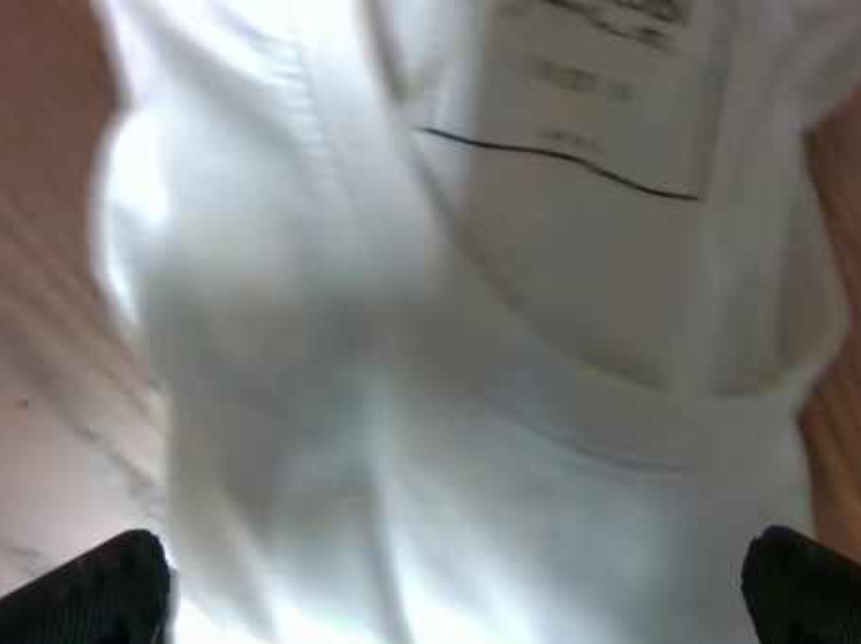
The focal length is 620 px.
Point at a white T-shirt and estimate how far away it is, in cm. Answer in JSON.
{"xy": [464, 265], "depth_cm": 21.1}
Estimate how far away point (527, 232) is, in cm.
21.8
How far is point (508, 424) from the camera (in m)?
0.220
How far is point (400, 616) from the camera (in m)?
0.217
